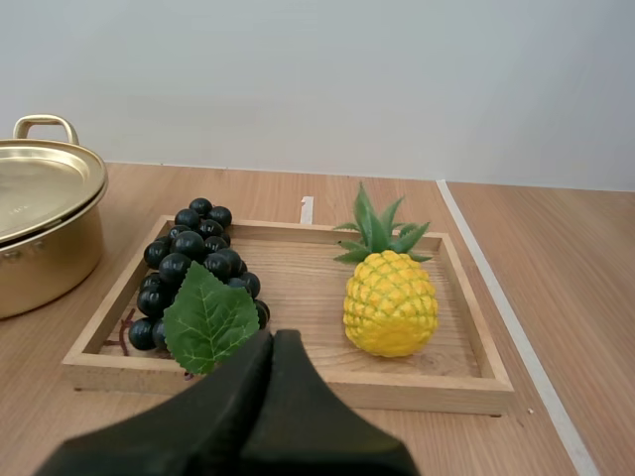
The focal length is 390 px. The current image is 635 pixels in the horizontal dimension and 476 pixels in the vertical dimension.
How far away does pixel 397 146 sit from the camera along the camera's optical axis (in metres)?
0.465

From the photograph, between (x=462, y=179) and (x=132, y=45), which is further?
(x=462, y=179)

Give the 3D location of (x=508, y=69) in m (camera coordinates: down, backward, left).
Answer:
(-0.185, -0.410, -0.203)

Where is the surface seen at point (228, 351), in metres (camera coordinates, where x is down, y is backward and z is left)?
(0.064, -0.222, 0.053)

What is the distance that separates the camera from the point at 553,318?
0.996ft

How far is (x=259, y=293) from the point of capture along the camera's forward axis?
0.297 metres

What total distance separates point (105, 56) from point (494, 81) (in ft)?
1.386

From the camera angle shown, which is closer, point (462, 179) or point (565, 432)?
point (565, 432)

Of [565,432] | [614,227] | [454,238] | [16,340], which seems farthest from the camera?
[614,227]

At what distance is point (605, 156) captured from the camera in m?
0.466

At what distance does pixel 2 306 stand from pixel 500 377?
0.329 meters

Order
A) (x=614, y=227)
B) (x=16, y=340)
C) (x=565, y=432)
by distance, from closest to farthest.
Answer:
(x=565, y=432) → (x=16, y=340) → (x=614, y=227)

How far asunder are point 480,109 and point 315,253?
0.265 m

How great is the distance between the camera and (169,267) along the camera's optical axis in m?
0.232

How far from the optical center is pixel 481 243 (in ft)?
1.255

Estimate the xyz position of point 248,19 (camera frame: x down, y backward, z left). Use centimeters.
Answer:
(-22.6, -38.7, 7.3)

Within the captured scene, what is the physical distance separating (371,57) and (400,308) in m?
0.299

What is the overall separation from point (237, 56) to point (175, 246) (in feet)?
0.837

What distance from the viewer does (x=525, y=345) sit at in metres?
0.281

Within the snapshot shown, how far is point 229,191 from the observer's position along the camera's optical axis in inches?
17.36

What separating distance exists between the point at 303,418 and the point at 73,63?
49.5cm

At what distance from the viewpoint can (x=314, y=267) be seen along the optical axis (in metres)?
0.326

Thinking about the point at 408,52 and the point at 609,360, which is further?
the point at 408,52
